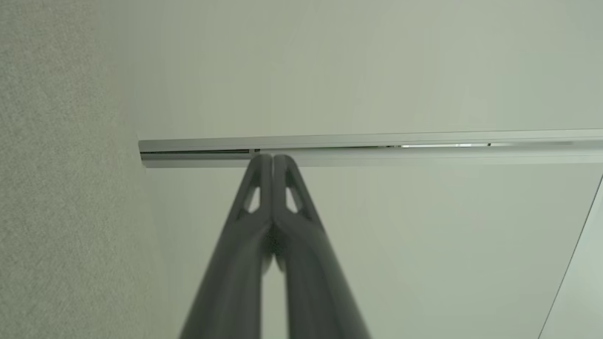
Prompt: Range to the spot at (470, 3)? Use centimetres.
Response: 63.1 cm

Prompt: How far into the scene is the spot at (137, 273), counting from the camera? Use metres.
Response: 0.394 m

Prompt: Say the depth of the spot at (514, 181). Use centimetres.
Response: 81.4 cm

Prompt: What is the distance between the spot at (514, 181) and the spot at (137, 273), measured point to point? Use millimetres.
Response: 776 mm

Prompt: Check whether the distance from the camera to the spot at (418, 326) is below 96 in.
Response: yes

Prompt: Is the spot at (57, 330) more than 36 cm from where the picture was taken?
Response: no

